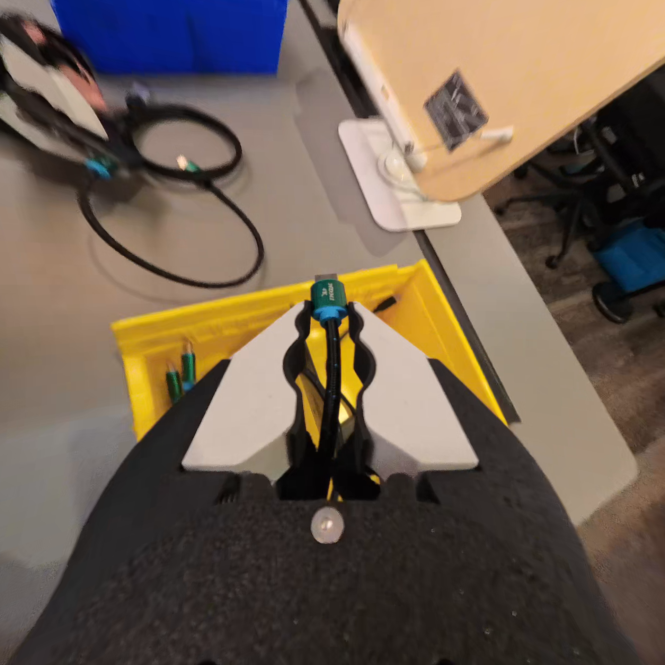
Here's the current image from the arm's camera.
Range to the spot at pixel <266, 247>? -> Maybe 0.366 m.
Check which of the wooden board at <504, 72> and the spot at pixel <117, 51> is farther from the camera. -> Looks like the spot at pixel <117, 51>.
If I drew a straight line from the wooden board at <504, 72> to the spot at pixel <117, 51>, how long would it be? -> Roughly 0.482 m.
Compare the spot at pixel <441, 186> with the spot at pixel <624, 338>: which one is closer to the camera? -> Looks like the spot at pixel <441, 186>.
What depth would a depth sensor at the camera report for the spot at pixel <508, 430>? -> I'd estimate 0.070 m.
